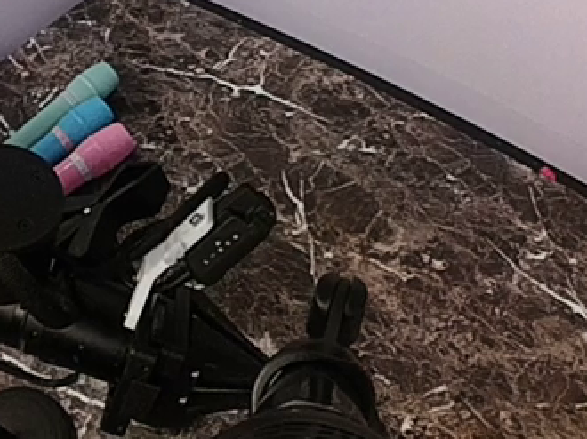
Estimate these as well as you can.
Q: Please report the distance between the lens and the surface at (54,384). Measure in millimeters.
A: 523mm
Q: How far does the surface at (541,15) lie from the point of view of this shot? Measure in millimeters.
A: 537mm
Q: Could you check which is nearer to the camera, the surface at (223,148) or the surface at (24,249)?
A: the surface at (24,249)
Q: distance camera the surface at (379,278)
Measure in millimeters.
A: 583mm
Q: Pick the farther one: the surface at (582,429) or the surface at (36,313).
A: the surface at (582,429)
